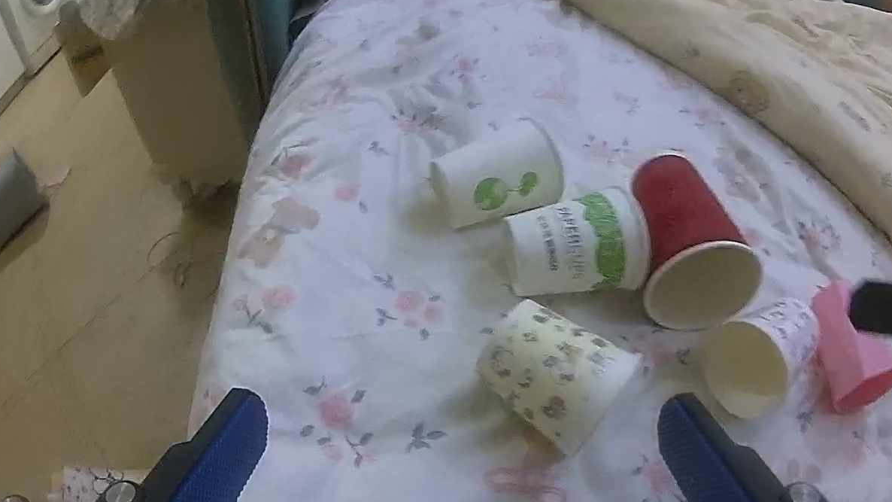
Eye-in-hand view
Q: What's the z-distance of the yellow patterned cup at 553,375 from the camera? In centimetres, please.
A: Around 21.8cm.
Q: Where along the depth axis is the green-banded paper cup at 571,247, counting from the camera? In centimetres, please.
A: Around 27.4cm.
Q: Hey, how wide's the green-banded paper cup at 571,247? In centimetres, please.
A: Around 6.1cm.
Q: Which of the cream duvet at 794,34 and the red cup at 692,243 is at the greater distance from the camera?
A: The cream duvet.
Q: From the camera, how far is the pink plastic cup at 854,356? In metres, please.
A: Around 0.246m.
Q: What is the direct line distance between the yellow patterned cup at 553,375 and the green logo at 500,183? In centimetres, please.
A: Around 14.5cm.
